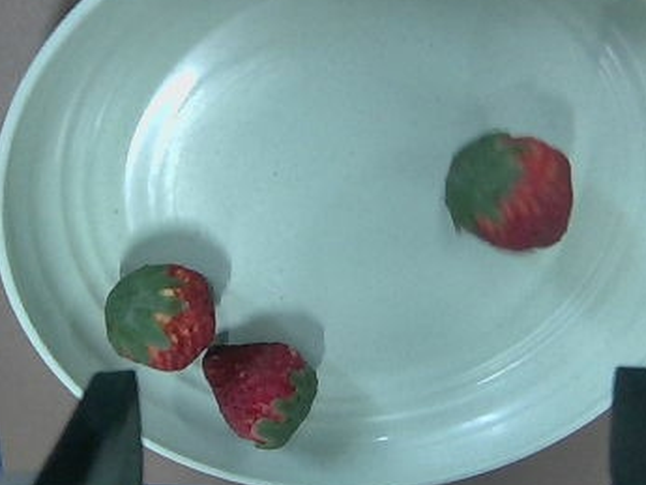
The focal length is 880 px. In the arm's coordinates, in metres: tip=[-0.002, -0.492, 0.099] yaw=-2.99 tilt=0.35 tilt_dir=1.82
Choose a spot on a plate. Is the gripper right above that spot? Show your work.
Plate: at (249, 111)
Spot straight below the gripper: (346, 136)
Gap right in the picture ≈ -0.025 m
Gap up in the picture ≈ 0.009 m
Picture right, in the arm's axes = (cos(yaw), sin(yaw)) = (cos(-2.99), sin(-2.99)) = (-0.989, -0.151)
Picture up, in the arm's axes = (-sin(yaw), cos(yaw)) = (0.151, -0.989)
Move = gap right × picture right + gap up × picture up = -0.025 × (-0.989, -0.151) + 0.009 × (0.151, -0.989) = (0.026, -0.005) m
New position = tip + move = (-0.002, -0.492) + (0.026, -0.005) = (0.024, -0.497) m
Length of the move = √(0.026² + (-0.005)²) = 0.026 m
Lined up (within 0.02 m)? 0.026 ≥ 0.02, so no
